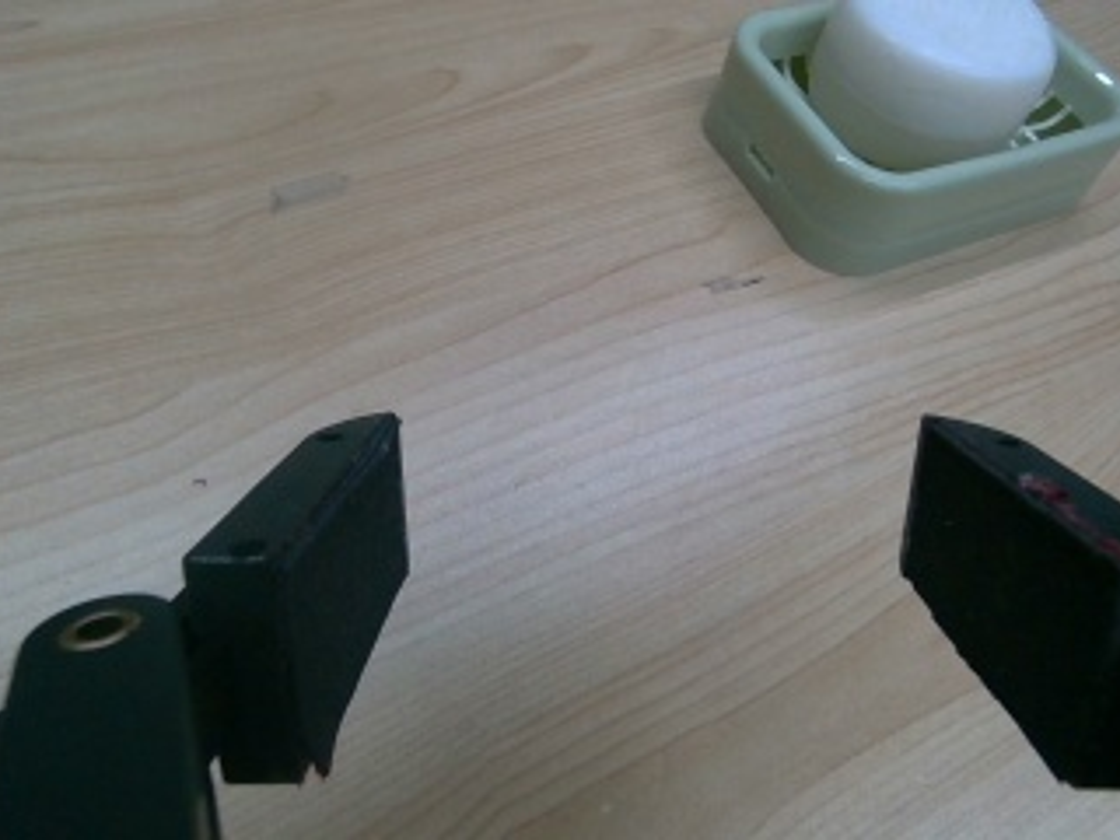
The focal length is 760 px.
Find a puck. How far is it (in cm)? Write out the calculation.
Pixel: (932, 71)
Edges: (813, 85), (1048, 85)
Span in the image = 1048 - 813 = 235 px
Real span ≈ 6.4 cm
Distance from the camera = focal length * real span / span in the image = 760 * 6.4 / 235 = 20.7 cm
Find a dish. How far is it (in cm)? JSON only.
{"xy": [824, 194], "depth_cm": 21.6}
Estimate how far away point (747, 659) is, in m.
0.166
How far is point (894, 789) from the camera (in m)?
0.156
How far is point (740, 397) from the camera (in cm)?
20.2
